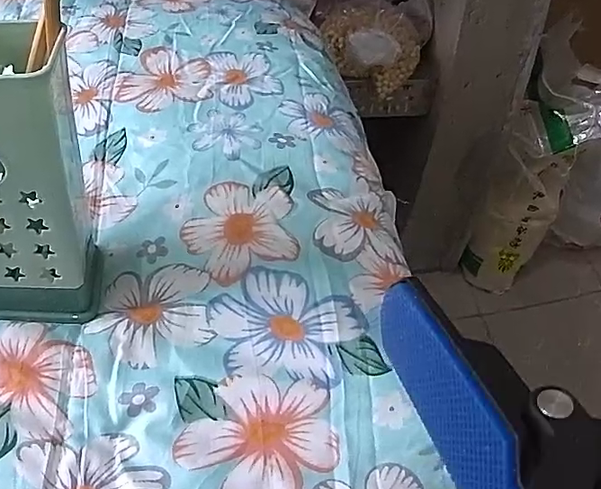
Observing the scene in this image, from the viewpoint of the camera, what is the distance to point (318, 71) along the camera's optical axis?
441mm

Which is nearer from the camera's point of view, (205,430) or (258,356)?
(205,430)

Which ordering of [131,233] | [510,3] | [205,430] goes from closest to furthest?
[205,430] → [131,233] → [510,3]

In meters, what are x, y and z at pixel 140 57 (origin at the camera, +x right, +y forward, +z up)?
(-0.123, 0.402, 0.146)

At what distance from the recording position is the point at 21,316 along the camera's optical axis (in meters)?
0.264

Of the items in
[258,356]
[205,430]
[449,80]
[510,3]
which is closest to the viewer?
[205,430]

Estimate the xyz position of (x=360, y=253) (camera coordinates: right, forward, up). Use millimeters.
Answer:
(35, 322, -6)

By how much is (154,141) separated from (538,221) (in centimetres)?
72.2

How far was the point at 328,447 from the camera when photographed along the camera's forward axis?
0.245 m

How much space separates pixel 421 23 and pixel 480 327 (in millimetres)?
508

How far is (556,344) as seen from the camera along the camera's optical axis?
2.951 feet

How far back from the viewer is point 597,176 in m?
0.934

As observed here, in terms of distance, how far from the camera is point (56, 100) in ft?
0.638

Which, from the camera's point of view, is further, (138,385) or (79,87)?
(79,87)

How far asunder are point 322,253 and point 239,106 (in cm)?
13.7

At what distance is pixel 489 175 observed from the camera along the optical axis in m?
0.816

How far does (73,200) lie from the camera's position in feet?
0.766

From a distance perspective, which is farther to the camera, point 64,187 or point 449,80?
point 449,80

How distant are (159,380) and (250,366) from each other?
0.144ft

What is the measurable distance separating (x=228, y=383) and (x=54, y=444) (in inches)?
3.40

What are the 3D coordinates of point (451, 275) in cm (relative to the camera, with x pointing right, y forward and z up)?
(27.5, 98.4, -6.2)

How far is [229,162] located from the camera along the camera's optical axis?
1.126ft

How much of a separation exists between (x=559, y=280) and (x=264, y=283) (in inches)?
34.34
